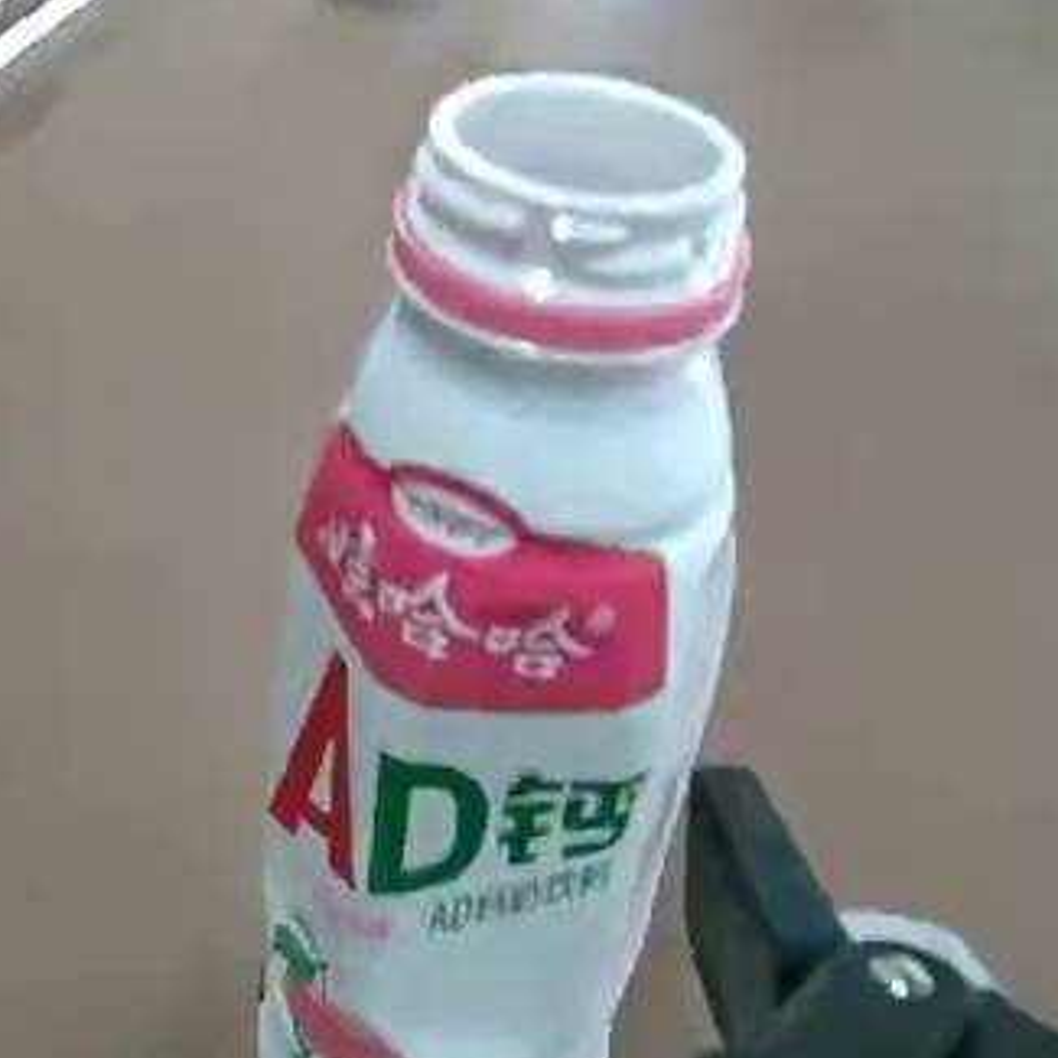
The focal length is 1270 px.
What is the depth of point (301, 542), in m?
0.17
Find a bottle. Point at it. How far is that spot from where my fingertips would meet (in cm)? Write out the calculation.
Where the fingertips would meet: pixel (329, 782), depth ≈ 15.6 cm
Bottle: pixel (493, 717), depth ≈ 15.4 cm
Forward = object depth - fingertip depth = 15.4 - 15.6 = -0.2 cm
Right of the fingertips ≈ 2.0 cm
Down from the fingertips ≈ -0.9 cm
Total distance = √(forward² + right² + down²) = √((-0.2)² + 2.0² + (-0.9)²) = 2.2 cm
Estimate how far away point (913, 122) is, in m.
0.69
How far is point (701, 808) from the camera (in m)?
0.13
